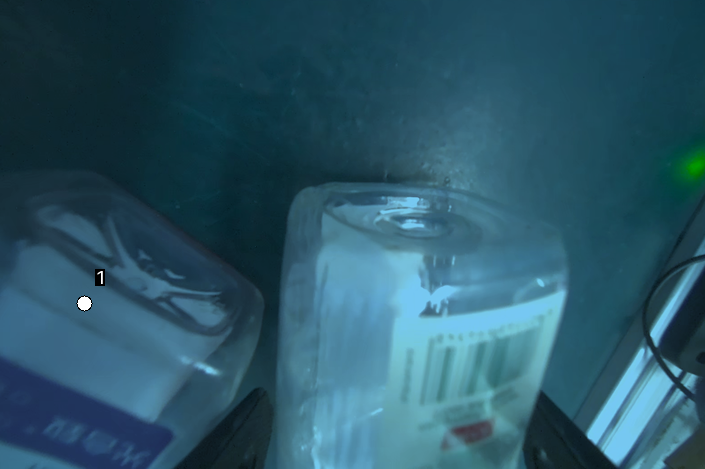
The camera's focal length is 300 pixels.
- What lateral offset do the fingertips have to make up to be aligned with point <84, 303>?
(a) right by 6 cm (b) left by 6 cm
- b
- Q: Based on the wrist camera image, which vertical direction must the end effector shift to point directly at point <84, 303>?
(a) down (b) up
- b
